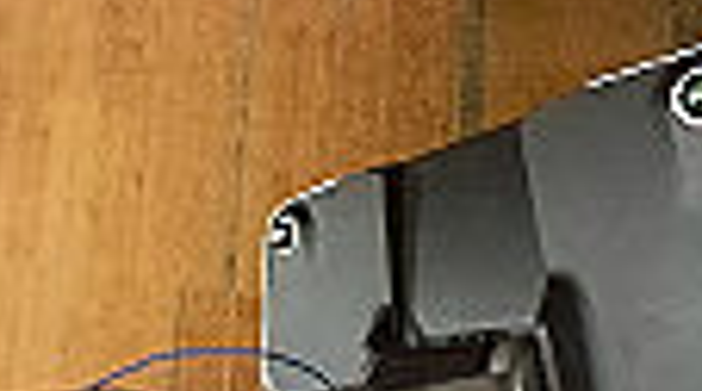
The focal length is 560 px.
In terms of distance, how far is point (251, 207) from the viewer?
1.283 meters

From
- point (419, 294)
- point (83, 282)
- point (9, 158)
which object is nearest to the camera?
point (419, 294)

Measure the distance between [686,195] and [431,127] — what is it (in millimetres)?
541

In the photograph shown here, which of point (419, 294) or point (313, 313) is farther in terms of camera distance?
point (313, 313)

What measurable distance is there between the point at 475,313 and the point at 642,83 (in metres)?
0.283

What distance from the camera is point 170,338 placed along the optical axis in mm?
1448

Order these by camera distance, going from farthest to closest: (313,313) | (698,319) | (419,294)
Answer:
(313,313) → (419,294) → (698,319)

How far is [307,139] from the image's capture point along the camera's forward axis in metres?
1.179

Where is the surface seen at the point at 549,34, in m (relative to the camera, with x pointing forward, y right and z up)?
(0.846, 0.304, 0.248)

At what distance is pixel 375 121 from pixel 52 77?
5.313 feet

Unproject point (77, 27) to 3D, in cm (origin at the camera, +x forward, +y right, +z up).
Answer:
(202.3, -96.9, 59.8)

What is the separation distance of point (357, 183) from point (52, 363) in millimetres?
1649

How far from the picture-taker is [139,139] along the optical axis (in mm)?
1655

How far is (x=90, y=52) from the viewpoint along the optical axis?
1932 mm

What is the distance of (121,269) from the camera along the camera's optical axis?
5.425 feet

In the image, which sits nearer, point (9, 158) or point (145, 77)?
point (145, 77)

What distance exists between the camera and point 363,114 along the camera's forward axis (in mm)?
1081

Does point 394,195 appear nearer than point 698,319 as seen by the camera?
No

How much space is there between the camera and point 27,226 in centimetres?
219.8

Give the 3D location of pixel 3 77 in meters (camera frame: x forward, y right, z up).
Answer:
(2.557, -1.552, 0.529)

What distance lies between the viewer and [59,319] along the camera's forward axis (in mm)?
1912

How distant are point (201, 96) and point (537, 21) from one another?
2.951 ft

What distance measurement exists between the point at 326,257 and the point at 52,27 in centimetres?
195.7
